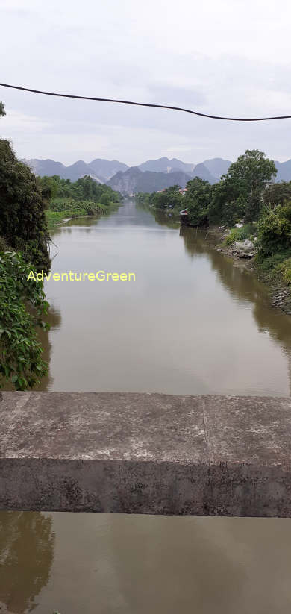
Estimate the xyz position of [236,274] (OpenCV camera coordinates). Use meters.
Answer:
(4.82, -1.69, 23.38)

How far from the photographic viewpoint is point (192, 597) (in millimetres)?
3832

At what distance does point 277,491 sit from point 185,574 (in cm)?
312

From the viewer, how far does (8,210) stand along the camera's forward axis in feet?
37.3

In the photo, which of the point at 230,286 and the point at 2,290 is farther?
the point at 230,286

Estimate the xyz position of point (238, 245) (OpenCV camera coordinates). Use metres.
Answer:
(6.21, -4.09, 29.64)

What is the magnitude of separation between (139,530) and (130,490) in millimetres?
3886

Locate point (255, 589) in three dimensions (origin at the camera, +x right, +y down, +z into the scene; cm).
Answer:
(104, 266, 417)

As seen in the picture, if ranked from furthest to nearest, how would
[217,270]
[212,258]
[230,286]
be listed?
[212,258], [217,270], [230,286]

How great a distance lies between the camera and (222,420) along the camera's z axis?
2074 millimetres

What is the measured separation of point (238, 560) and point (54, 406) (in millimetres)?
3625

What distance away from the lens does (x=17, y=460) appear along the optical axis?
69.0 inches

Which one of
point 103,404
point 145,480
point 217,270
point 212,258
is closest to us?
point 145,480

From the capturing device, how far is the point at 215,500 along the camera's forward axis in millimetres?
1782

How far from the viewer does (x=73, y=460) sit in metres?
1.75

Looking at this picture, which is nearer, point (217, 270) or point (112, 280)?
point (112, 280)

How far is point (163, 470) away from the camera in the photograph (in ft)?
5.76

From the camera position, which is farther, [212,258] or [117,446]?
[212,258]

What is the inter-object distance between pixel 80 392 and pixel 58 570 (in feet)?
9.55

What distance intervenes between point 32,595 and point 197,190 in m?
49.2

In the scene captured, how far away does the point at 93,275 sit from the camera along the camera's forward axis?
2189cm

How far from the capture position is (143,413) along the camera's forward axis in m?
2.12

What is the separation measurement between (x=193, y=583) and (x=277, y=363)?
7652mm
